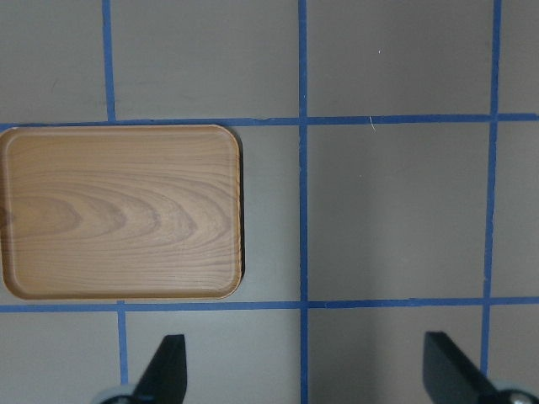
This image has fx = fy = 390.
1. Which side of the fingers is the tray at column 116, row 212 on, and how far over?
a) left: 22 cm b) right: 22 cm
a
2. What is the projected distance from the fingertips to the tray at column 116, row 212 along the approach direction?
a) 16 cm b) 35 cm
b
